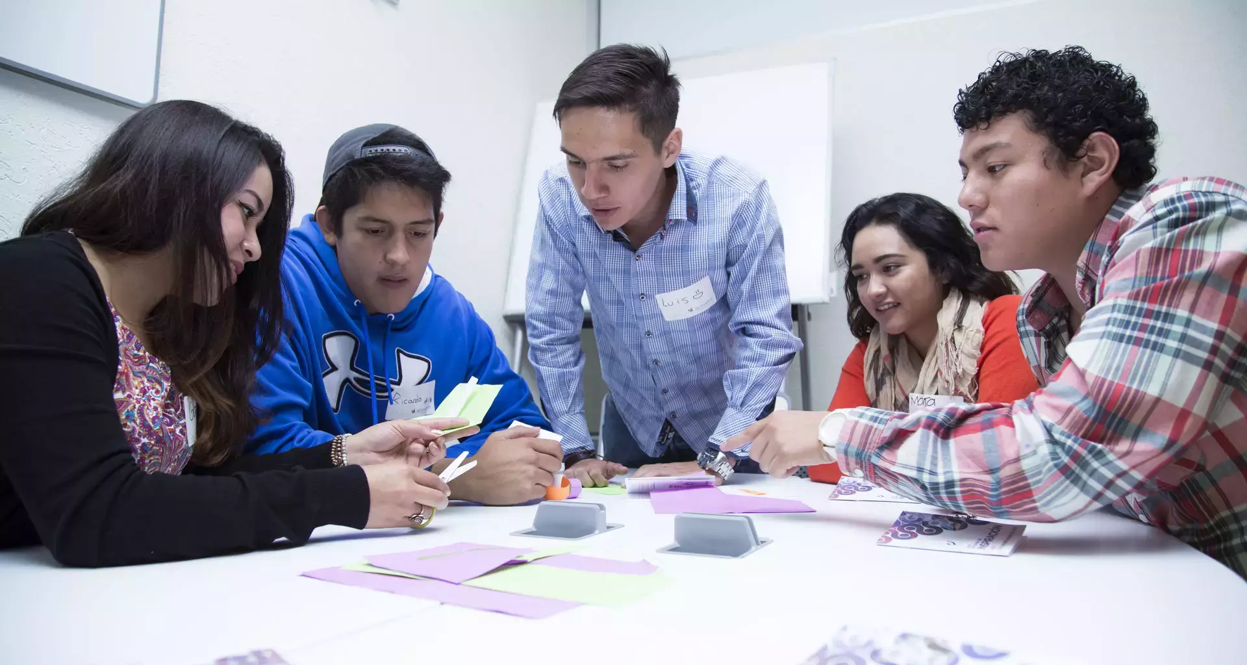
**Pick the farther one: the standing young man at <654, 277> or the purple paper card with swirl design at <953, 534>.**
the standing young man

**How far does the camera sit from the point at <228, 58>? A rough figure will do.**
approximately 1.7 m

**How far is the gray plastic card holder at <569, 521> from me, looking through this camera? A rough figure will do.**
approximately 1.0 m

**How far is the point at <1010, 219> from me, looking through this camera? A rough figure will do.**
approximately 1.0 m

**From the gray plastic card holder at <569, 521>, how far is the standing young man at <654, 277>? A rough figure will do.**
approximately 0.7 m

